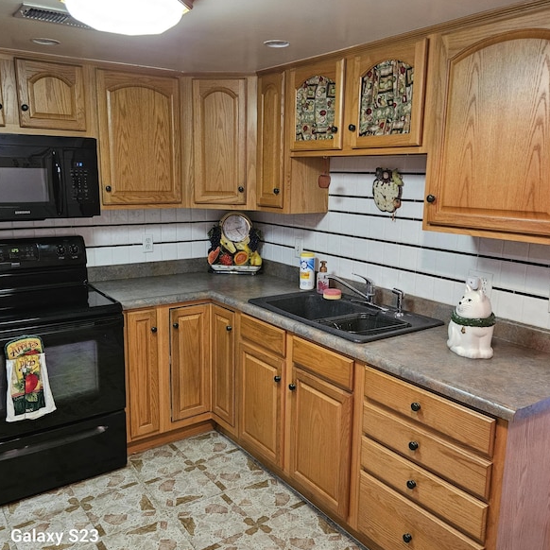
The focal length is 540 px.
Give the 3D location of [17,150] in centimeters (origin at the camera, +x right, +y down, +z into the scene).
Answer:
(-123, -59, 260)

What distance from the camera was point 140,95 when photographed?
9.74 feet

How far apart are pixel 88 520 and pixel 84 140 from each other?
1.82 metres

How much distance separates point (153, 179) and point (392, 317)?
1543 millimetres

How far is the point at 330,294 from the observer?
2858 millimetres

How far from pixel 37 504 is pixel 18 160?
1.63 m

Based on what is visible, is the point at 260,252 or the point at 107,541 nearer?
the point at 107,541

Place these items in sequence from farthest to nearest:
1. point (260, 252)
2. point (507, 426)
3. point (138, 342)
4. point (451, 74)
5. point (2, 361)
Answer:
point (260, 252) → point (138, 342) → point (2, 361) → point (451, 74) → point (507, 426)

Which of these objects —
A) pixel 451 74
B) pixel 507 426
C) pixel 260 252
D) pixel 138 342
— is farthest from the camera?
pixel 260 252

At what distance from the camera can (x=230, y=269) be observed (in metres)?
3.50

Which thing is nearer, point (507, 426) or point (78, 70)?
point (507, 426)

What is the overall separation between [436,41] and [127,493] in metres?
2.41

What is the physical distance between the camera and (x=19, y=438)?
2.49 m

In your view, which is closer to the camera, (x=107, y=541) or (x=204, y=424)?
(x=107, y=541)

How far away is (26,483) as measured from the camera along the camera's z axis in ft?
8.33

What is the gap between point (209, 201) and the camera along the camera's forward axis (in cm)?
323

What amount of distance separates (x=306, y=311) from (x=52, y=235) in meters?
1.49

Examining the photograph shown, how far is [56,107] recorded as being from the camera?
2.74 meters

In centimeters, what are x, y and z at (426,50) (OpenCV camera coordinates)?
(59, -87, 210)

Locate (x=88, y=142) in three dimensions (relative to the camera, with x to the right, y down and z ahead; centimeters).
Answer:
(-96, -68, 279)

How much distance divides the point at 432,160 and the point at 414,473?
3.84 ft

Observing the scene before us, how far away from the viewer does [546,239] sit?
178 centimetres

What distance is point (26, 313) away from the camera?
8.36 feet
